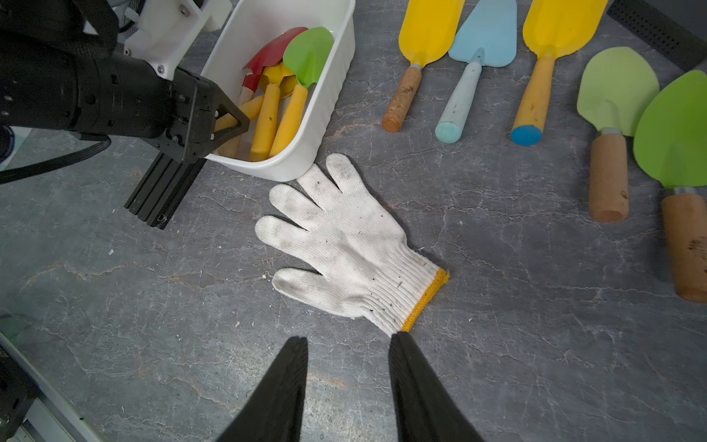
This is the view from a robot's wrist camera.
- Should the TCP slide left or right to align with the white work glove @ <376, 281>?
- Right
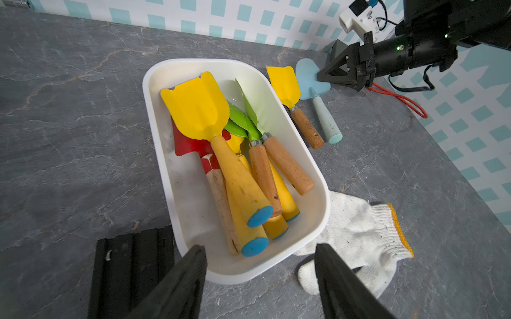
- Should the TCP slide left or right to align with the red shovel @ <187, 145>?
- Left
